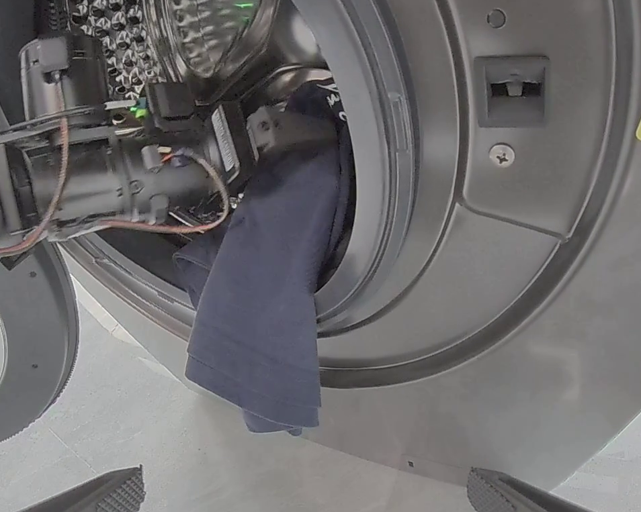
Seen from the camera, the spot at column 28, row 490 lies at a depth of 20 inches.
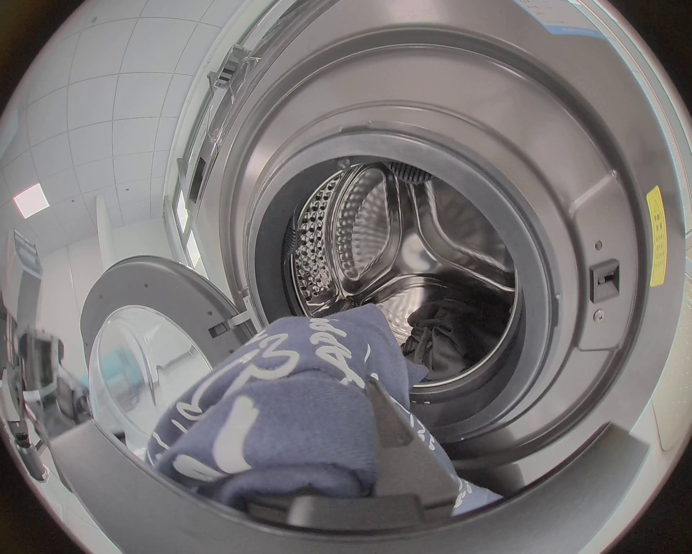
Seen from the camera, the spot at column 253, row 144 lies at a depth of 6 inches.
